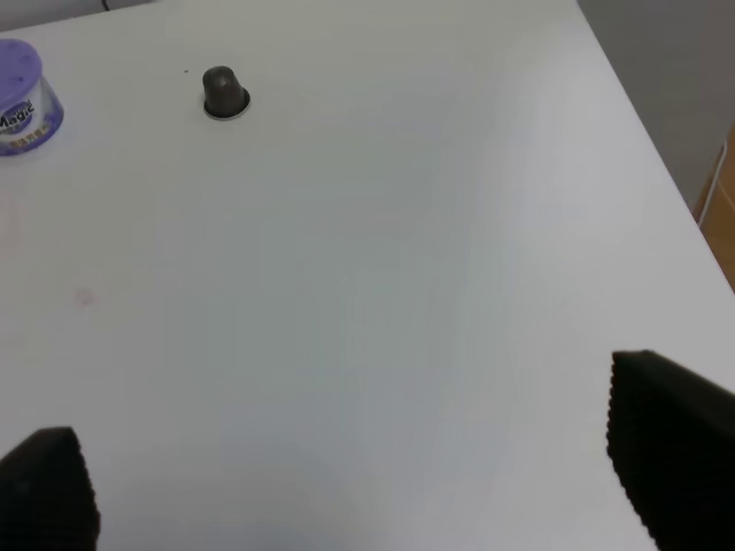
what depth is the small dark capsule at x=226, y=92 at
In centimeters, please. Approx. 54.0cm
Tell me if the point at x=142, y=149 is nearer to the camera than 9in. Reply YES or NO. NO
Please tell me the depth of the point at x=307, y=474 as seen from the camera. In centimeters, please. Approx. 36.6cm
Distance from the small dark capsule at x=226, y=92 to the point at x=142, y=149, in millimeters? Approx. 78mm
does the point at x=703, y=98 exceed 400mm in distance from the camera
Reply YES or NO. YES
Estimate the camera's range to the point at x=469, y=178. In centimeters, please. Approx. 49.8cm
